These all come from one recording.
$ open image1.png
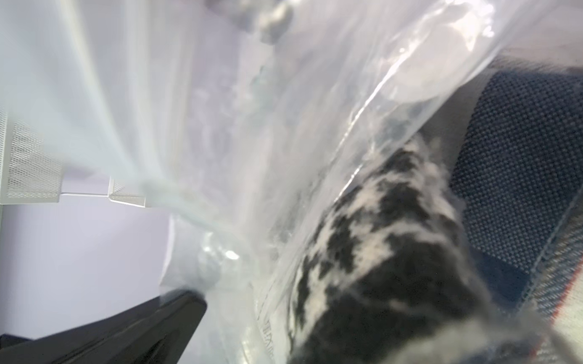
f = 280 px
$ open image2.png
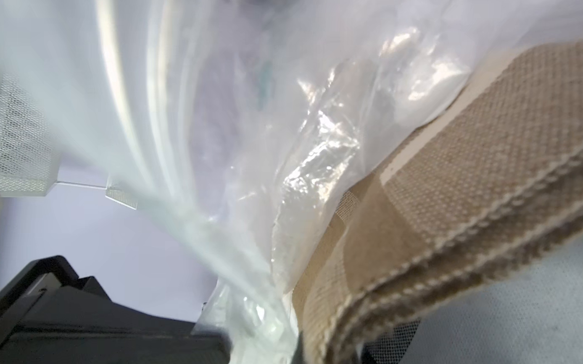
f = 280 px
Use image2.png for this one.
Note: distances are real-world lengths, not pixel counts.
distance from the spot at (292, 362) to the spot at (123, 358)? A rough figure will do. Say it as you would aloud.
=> eight centimetres
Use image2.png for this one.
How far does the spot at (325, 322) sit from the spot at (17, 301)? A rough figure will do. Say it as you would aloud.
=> fifteen centimetres
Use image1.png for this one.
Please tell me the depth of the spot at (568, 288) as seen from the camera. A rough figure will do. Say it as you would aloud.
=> ten centimetres
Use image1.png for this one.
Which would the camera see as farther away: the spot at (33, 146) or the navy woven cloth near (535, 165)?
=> the spot at (33, 146)
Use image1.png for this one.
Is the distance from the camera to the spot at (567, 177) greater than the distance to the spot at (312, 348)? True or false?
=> true
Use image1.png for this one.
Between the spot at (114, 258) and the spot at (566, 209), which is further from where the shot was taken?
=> the spot at (114, 258)
